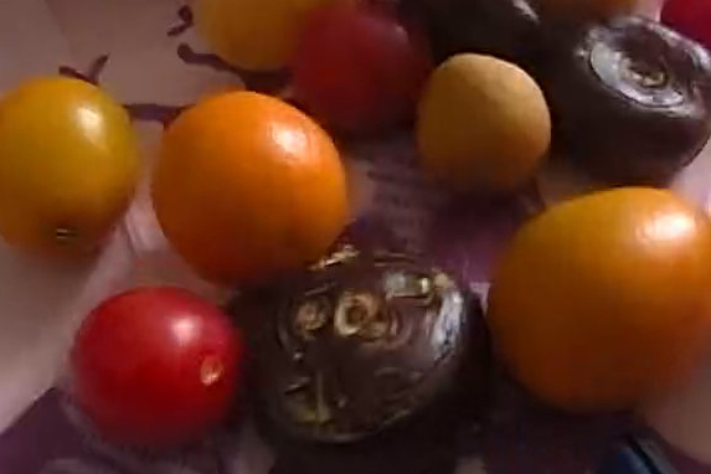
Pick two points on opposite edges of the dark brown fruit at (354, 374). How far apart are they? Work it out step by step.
Real size ≈ 3.8 cm
Opposite edges: (250, 395), (487, 349)
Size in the image = sqrt((487 - 250)^2 + (395 - 349)^2) = 241 px
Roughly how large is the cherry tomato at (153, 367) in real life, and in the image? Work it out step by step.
Real size ≈ 2.8 cm
Opposite edges: (68, 367), (242, 367)
Size in the image = 242 - 68 = 174 px
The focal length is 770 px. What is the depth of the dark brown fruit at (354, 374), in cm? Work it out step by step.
Distance = focal length * real size / size in the image = 770 * 3.8 / 241 = 12.1 cm
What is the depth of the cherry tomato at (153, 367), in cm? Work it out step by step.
Distance = focal length * real size / size in the image = 770 * 2.8 / 174 = 12.4 cm
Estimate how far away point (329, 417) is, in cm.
11.3
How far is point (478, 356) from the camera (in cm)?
11.6
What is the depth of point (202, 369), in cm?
11.8
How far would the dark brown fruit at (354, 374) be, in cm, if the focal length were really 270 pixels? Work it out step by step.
Distance = focal length * real size / size in the image = 270 * 3.8 / 241 = 4.3 cm
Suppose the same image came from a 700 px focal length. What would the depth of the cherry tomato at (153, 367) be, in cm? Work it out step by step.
Distance = focal length * real size / size in the image = 700 * 2.8 / 174 = 11.3 cm
